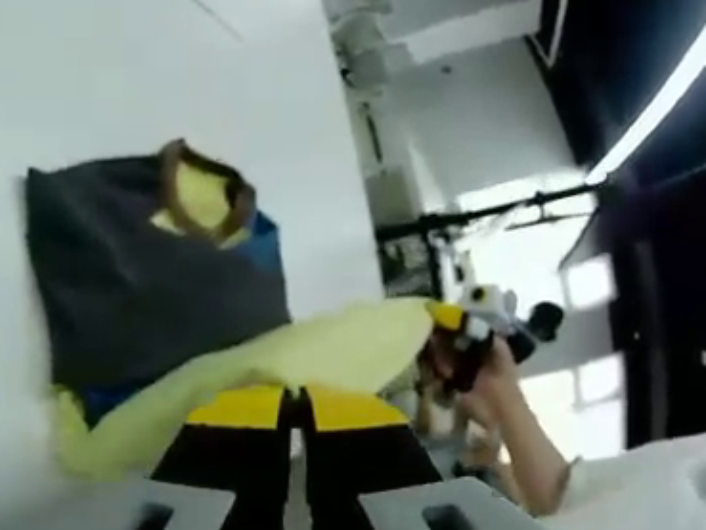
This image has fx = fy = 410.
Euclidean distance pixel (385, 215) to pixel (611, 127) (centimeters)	312
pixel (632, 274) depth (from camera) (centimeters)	409
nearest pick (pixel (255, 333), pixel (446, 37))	pixel (255, 333)
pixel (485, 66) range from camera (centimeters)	460
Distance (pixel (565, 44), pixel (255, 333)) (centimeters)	502
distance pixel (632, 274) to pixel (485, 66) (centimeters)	320
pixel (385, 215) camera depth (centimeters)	248
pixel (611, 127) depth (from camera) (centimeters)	362
